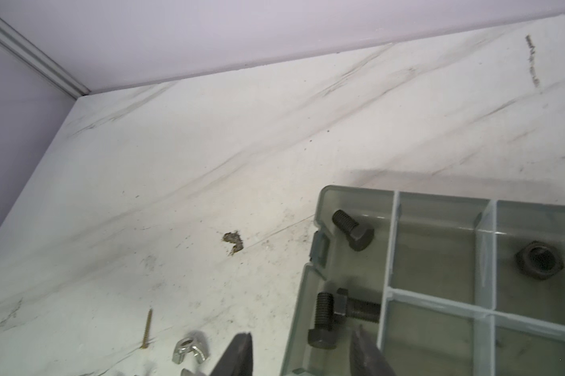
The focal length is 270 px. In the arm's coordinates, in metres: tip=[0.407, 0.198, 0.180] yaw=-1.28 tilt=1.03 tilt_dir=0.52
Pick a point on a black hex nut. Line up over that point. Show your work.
Black hex nut: pixel (539, 260)
Spot straight below the gripper: (362, 351)
Gap right in the picture ≈ 0.138 m
Gap up in the picture ≈ 0.054 m
Picture right, in the arm's axes = (cos(yaw), sin(yaw)) = (cos(-1.28), sin(-1.28)) = (0.287, -0.958)
Picture up, in the arm's axes = (-sin(yaw), cos(yaw)) = (0.958, 0.287)
Move = gap right × picture right + gap up × picture up = 0.138 × (0.287, -0.958) + 0.054 × (0.958, 0.287) = (0.091, -0.117) m
Target = tip + move = (0.407, 0.198) + (0.091, -0.117) = (0.498, 0.081) m
Length of the move = √(0.091² + (-0.117)²) = 0.148 m
Already lined up (within 0.02 m)? 0.148 ≥ 0.02, so no
